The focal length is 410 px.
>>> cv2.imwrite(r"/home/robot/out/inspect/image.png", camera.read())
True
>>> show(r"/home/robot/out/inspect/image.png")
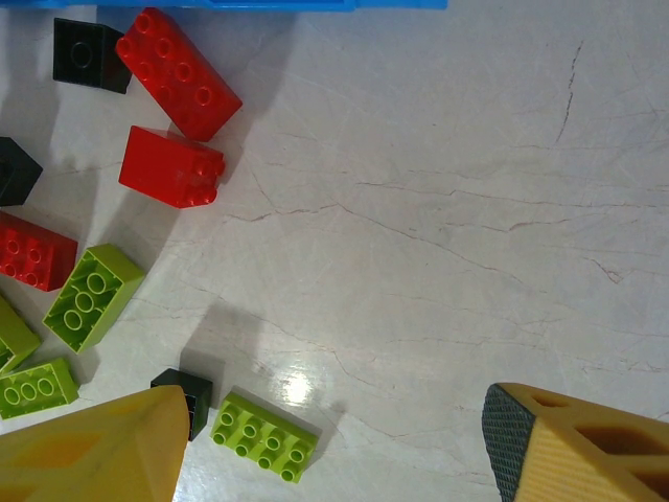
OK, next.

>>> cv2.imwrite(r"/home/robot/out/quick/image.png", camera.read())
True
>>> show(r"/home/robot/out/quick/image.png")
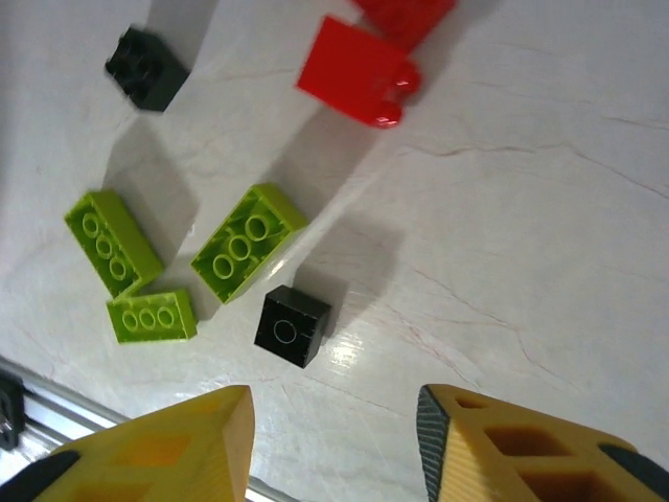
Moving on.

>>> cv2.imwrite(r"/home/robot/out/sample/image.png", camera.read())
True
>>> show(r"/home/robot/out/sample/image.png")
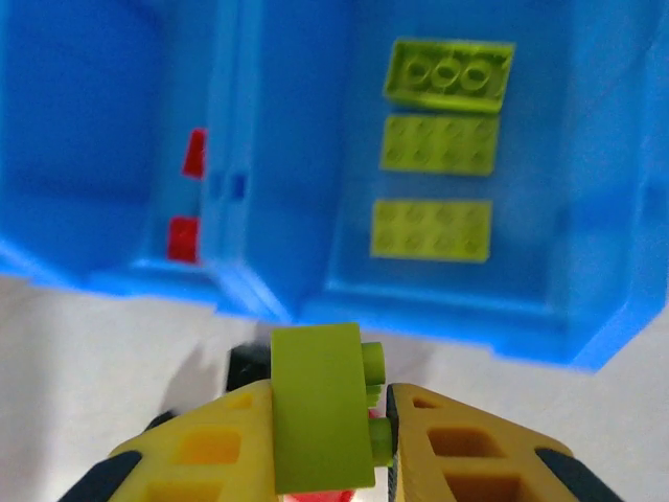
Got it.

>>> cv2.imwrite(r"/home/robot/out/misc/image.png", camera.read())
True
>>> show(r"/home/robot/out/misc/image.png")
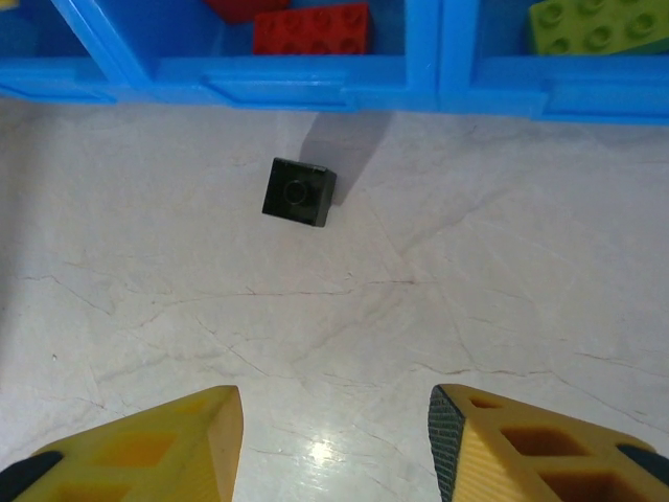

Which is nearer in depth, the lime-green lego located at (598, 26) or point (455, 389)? point (455, 389)
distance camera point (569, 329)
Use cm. 20.5
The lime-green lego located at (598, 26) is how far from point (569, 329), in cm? 14.0
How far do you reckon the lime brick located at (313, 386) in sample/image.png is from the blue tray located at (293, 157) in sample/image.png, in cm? 13.8
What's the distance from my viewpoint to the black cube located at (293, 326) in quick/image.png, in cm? 21.5
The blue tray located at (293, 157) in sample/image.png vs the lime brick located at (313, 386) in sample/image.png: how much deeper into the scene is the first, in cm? 11.6
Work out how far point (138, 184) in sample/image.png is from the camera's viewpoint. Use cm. 30.2
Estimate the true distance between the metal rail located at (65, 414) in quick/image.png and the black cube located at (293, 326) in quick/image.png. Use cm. 26.6
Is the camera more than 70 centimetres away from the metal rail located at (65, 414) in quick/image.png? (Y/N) N
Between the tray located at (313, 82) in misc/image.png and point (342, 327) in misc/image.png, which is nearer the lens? tray located at (313, 82) in misc/image.png
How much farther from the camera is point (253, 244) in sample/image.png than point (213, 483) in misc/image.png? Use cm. 10.0
